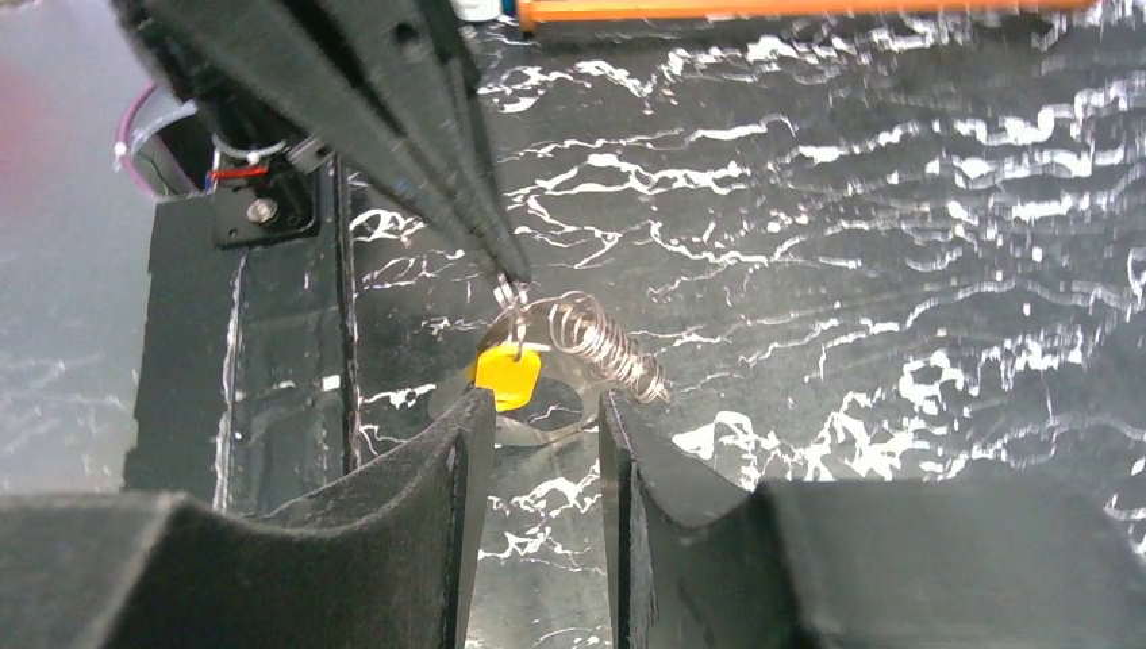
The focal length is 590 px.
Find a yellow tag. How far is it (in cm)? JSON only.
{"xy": [507, 372], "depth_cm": 19.7}
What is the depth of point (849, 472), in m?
0.315
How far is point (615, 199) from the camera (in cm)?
41.3
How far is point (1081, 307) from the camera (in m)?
0.365
